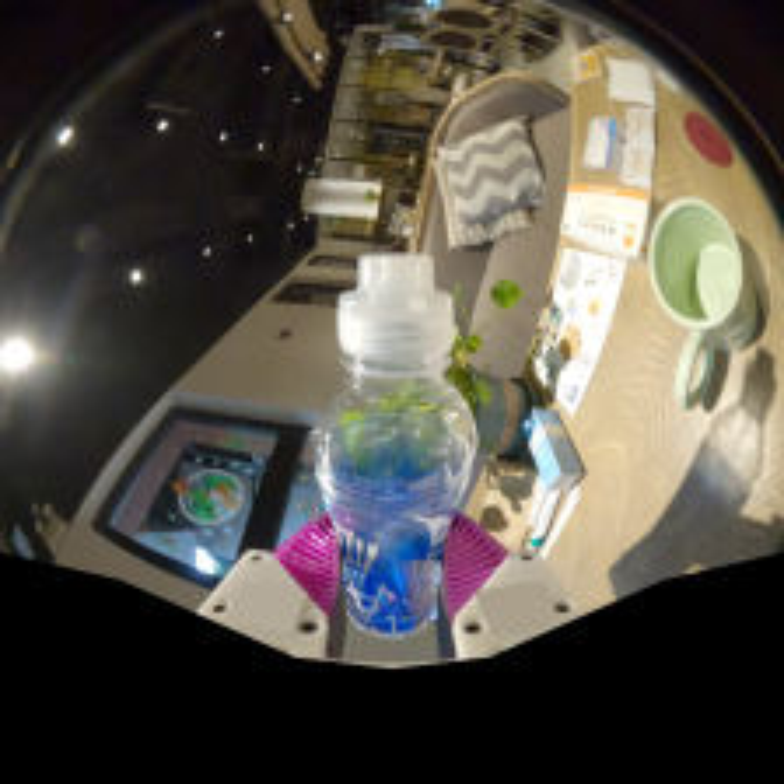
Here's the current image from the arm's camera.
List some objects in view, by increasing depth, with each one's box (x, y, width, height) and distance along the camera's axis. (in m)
1. white paper card: [560, 186, 91, 73], 0.225 m
2. blue and white box: [522, 406, 62, 84], 0.317 m
3. white paper card: [550, 248, 76, 168], 0.336 m
4. potted green plant: [444, 280, 92, 178], 0.431 m
5. grey zigzag pillow: [434, 119, 112, 129], 0.848 m
6. framed display screen: [94, 410, 224, 174], 1.319 m
7. white cylindrical lamp: [301, 178, 81, 42], 4.291 m

